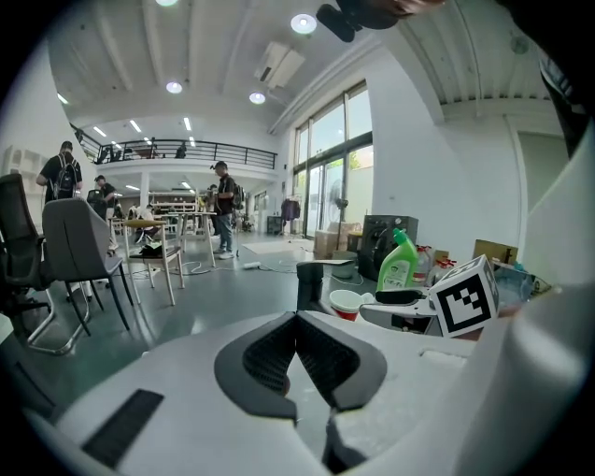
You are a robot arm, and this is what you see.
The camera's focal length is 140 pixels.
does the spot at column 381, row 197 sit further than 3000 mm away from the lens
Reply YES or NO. NO
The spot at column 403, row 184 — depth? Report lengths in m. It's roughly 1.858 m from the lens.
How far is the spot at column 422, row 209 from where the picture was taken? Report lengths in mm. I'd say 1662 mm.
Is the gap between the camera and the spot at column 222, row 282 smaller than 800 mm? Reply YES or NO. NO
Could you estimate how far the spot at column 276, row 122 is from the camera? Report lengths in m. Approximately 4.682 m.
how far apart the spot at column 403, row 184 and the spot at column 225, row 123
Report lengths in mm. Close to 6301 mm.
